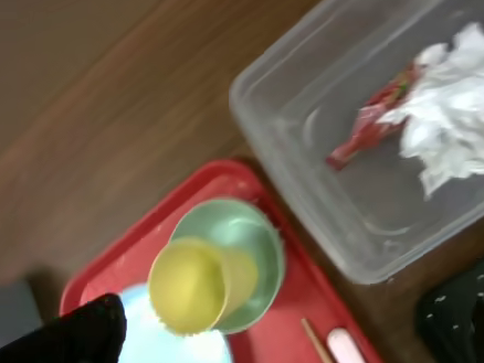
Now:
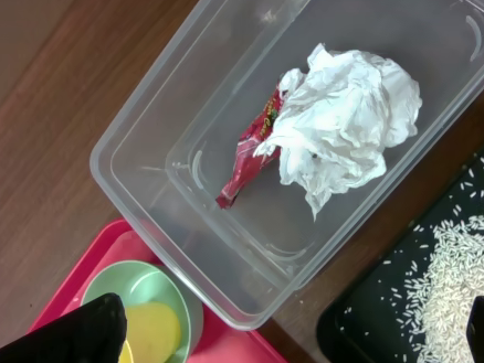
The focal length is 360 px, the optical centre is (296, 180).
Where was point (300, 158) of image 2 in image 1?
[428, 132]
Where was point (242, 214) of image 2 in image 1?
[347, 181]
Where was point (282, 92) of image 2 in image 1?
[420, 65]
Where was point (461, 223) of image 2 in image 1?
out of view
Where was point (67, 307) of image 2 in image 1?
[149, 234]
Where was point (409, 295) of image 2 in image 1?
out of view
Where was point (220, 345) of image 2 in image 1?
[295, 305]
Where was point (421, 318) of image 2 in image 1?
out of view
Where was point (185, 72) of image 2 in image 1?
[337, 23]
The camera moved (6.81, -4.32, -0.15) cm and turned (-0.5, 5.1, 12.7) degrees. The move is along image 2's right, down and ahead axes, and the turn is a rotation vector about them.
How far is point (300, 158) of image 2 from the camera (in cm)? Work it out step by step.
In image 1: (428, 132)
Lens distortion: small
Without the rotation = (428, 132) rotated by (0.5, -5.1, -12.7) degrees = (380, 106)
Disparity in x = 380 − 300 = 80 px
Pixels from centre = 380 − 296 = 84 px
Depth = (focal length × move right − pixels from centre × move ahead) ÷ disparity = (360 × 6.81 − 84 × (-0.15)) ÷ 80 = (2451.6 − (-12.6)) ÷ 80 = 2464.2 ÷ 80 = 30.8 cm
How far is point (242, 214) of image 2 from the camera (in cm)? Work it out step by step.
In image 1: (347, 181)
Lens distortion: small
Without the rotation = (347, 181) rotated by (0.5, -5.1, -12.7) degrees = (314, 170)
Disparity in x = 314 − 242 = 72 px
Pixels from centre = 314 − 296 = 18 px
Depth = (focal length × move right − pixels from centre × move ahead) ÷ disparity = (360 × 6.81 − 18 × (-0.15)) ÷ 72 = (2451.6 − (-2.7)) ÷ 72 = 2454.3 ÷ 72 = 34.1 cm
